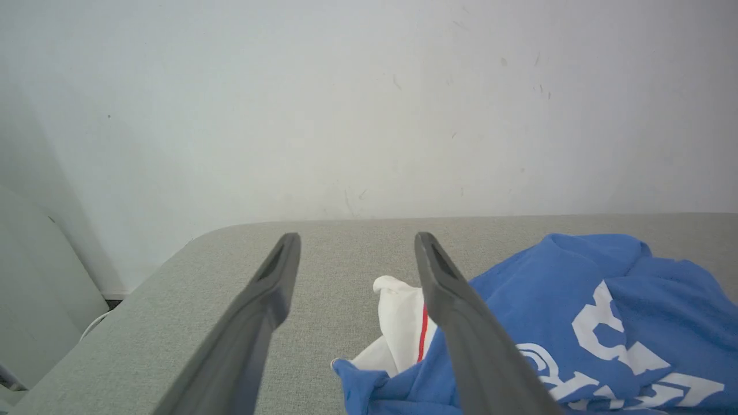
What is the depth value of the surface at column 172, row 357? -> About 10.6in
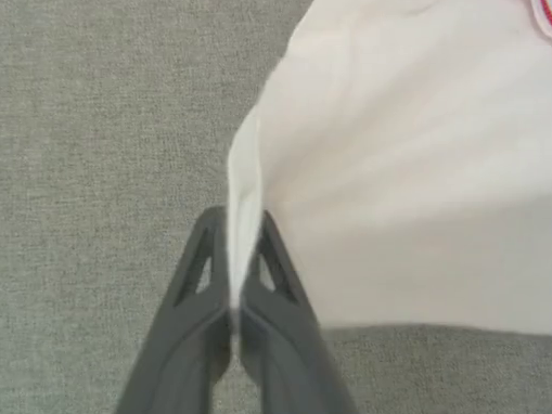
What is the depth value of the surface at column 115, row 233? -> About 7.8in
